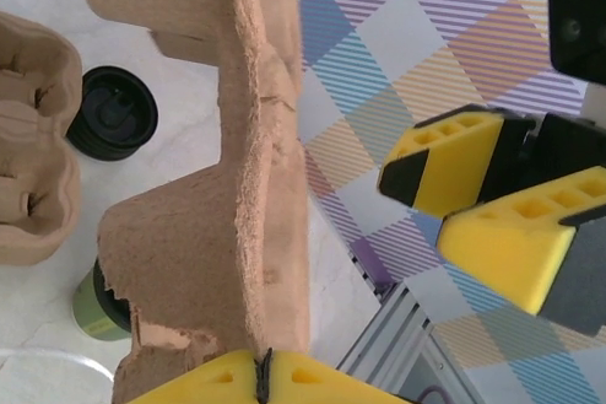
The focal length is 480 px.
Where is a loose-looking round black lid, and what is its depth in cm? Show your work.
Position in the image: (114, 122)
Edge pixels: (102, 160), (128, 72)
Size in pixels = √((128 − 102)² + (160 − 72)²) = 92 px
True size ≈ 9.8 cm
Distance = focal length × true size ÷ size in pixels = 480 × 9.8 ÷ 92 = 51.1 cm
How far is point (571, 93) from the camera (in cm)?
53.3
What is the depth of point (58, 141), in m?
0.40
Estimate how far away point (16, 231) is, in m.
0.35
